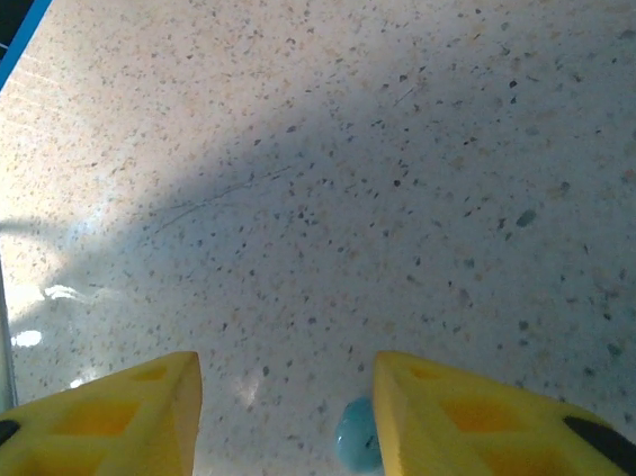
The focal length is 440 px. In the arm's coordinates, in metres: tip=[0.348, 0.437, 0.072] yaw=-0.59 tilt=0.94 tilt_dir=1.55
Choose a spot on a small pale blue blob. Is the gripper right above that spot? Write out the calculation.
Small pale blue blob: pixel (356, 438)
Where the gripper would land: (396, 362)
Offset right in the picture ≈ -0.015 m
Offset up in the picture ≈ -0.023 m
Picture right, in the arm's axes = (cos(yaw), sin(yaw)) = (cos(-0.59), sin(-0.59)) = (0.831, -0.556)
Picture up, in the arm's axes = (-sin(yaw), cos(yaw)) = (0.556, 0.831)
Move = offset right · picture right + offset up · picture up = -0.015 · (0.831, -0.556) + (-0.023) · (0.556, 0.831) = (-0.025, -0.011) m
Goal = tip + move = (0.348, 0.437) + (-0.025, -0.011) = (0.323, 0.426) m
Length of the move = √((-0.025)² + (-0.011)²) = 0.027 m
Lined up (within 0.02 m)? 0.027 ≥ 0.02, so no
